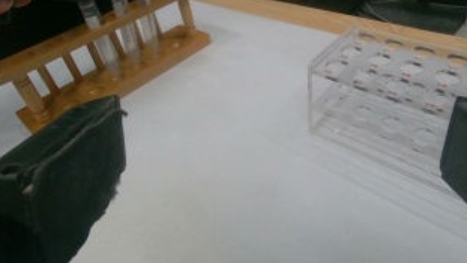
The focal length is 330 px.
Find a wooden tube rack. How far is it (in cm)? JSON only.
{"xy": [183, 41], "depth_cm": 44.5}
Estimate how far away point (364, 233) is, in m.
0.22
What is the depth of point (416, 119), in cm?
24.7
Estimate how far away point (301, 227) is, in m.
0.23
